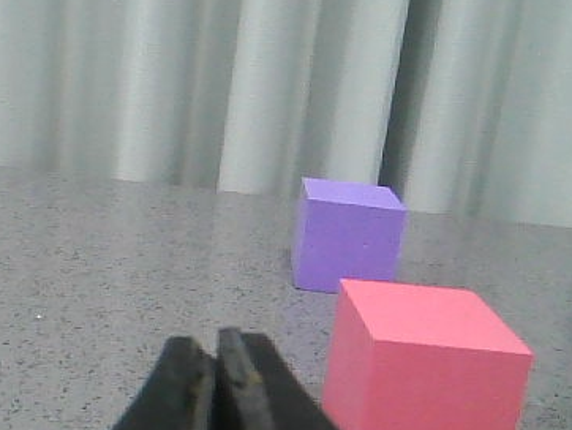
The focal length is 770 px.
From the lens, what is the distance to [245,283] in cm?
49.1

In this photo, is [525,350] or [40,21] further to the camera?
[40,21]

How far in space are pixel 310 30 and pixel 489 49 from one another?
16.5cm

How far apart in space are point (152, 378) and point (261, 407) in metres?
0.018

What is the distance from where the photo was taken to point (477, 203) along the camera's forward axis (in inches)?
31.09

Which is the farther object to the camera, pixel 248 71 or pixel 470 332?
pixel 248 71

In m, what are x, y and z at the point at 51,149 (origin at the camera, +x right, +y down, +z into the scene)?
(-0.226, -0.063, 0.731)

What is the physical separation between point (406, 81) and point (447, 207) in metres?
0.127

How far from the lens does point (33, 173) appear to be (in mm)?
691

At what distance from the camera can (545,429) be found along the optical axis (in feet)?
1.212

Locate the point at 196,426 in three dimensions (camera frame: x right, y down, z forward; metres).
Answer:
(-0.011, 0.025, 0.091)

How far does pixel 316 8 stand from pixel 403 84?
0.107 meters

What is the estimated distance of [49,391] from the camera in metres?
0.332

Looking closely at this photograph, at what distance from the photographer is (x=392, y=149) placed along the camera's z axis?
0.754m

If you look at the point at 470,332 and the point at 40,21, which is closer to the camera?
the point at 470,332

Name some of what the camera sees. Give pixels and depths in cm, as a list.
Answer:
- purple cube (348,234): 48.7 cm

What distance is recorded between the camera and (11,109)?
2.281ft

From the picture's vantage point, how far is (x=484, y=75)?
0.742 meters
